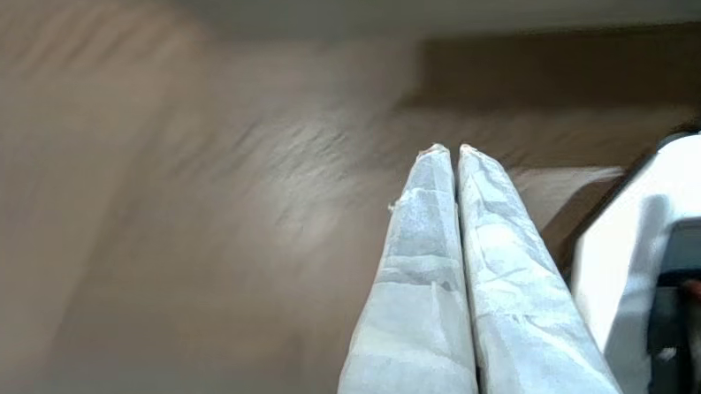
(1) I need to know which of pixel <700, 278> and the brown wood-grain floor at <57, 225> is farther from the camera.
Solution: Measured from the camera, the farther of pixel <700, 278> and the brown wood-grain floor at <57, 225> is the brown wood-grain floor at <57, 225>.
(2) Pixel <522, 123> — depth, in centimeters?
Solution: Pixel <522, 123> appears at a camera distance of 87.0 centimeters.
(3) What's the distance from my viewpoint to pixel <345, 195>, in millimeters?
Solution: Looking through the camera, pixel <345, 195> is about 921 millimeters away.
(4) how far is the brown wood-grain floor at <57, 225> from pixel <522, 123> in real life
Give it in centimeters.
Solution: As the crow flies, pixel <522, 123> to the brown wood-grain floor at <57, 225> is 79.3 centimeters.
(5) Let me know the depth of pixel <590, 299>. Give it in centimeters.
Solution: From where the picture was taken, pixel <590, 299> is about 61.8 centimeters away.
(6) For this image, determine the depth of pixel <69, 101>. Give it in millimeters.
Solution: In this image, the depth of pixel <69, 101> is roughly 1019 millimeters.
